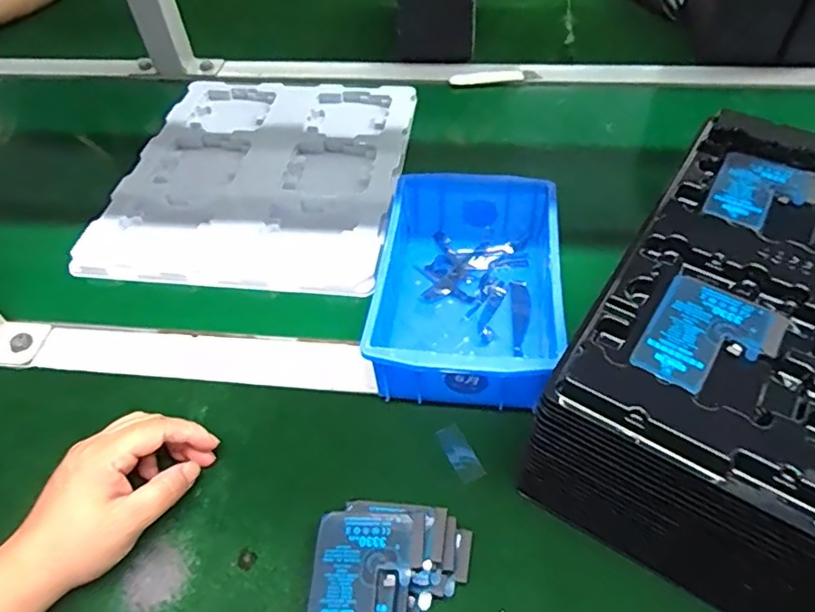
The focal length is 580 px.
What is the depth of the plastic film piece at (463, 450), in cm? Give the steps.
Endpoints: (444, 427), (475, 480)
True span ≈ 4.2 cm
Span in the image = √((475 − 444)² + (480 − 427)²) = 61 px
Depth = focal length × true span ÷ span in the image = 580 × 4.2 ÷ 61 = 39.9 cm
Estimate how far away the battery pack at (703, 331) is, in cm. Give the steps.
Endpoints: (658, 303), (775, 356)
True span ≈ 6.7 cm
Span in the image = √((775 − 658)² + (356 − 303)²) = 128 px
Depth = focal length × true span ÷ span in the image = 580 × 6.7 ÷ 128 = 30.4 cm
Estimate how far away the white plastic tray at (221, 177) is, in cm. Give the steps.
Endpoints: (84, 229), (381, 249)
True span ≈ 30.6 cm
Span in the image = √((381 − 84)² + (249 − 229)²) = 298 px
Depth = focal length × true span ÷ span in the image = 580 × 30.6 ÷ 298 = 59.6 cm
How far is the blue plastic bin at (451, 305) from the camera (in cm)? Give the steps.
Endpoints: (463, 173), (463, 404)
True span ≈ 17.9 cm
Span in the image = 404 − 173 = 231 px
Depth = focal length × true span ÷ span in the image = 580 × 17.9 ÷ 231 = 44.9 cm
